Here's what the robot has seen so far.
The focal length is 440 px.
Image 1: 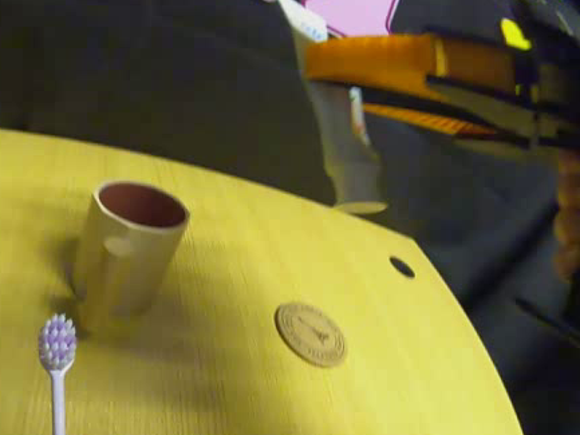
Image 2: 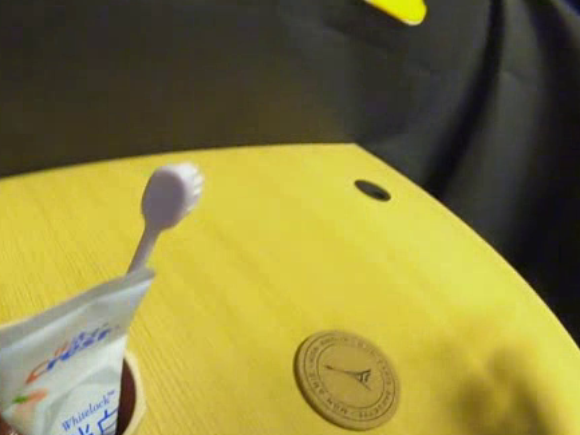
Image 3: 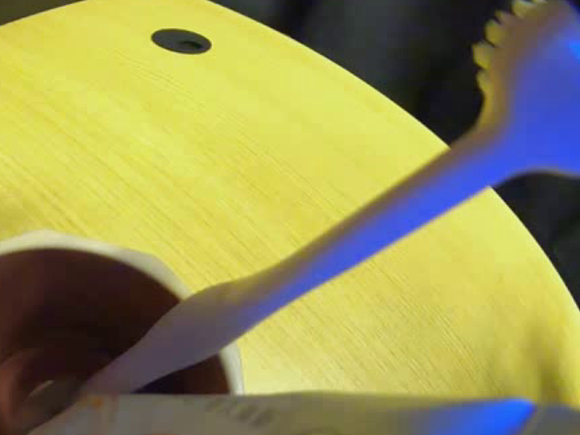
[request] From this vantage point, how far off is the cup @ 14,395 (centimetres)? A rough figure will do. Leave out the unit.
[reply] 12
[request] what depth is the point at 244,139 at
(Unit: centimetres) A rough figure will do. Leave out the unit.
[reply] 32
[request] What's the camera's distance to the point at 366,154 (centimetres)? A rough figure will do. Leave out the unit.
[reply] 39
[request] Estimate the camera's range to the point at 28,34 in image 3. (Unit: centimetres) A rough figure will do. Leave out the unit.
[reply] 32
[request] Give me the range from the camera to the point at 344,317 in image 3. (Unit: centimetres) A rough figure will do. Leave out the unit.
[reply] 27
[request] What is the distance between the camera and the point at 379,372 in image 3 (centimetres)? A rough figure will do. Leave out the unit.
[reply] 26
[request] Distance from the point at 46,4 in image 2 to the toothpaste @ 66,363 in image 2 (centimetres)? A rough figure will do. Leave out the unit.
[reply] 32
